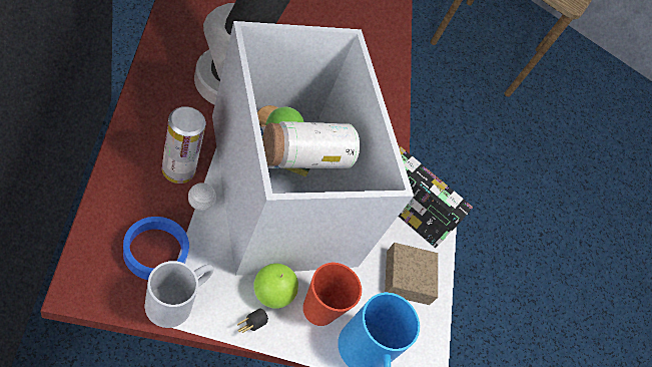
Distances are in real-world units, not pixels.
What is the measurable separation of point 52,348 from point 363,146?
109.3 centimetres

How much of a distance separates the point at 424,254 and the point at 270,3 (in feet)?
1.504

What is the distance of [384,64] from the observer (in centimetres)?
127.5

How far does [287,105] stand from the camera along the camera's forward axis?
3.546 feet

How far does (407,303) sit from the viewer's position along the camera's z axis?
2.835ft

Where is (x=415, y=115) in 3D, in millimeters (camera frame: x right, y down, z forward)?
(342, -259, 2415)

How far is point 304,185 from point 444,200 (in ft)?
0.757

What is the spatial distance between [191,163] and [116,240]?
15.8 centimetres

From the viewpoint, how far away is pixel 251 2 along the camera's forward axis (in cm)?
95.2

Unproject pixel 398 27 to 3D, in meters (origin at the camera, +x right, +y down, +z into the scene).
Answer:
(0.154, -0.333, 1.352)

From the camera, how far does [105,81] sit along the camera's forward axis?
187.5 centimetres

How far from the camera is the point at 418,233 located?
1.068m

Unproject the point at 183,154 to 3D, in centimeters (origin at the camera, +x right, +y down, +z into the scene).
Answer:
(-21.0, -4.2, 91.8)

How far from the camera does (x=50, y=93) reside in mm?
1310

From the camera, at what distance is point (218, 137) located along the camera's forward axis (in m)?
1.026

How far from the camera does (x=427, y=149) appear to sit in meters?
2.336

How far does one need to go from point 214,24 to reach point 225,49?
0.059 metres

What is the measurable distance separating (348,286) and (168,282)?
10.11 inches
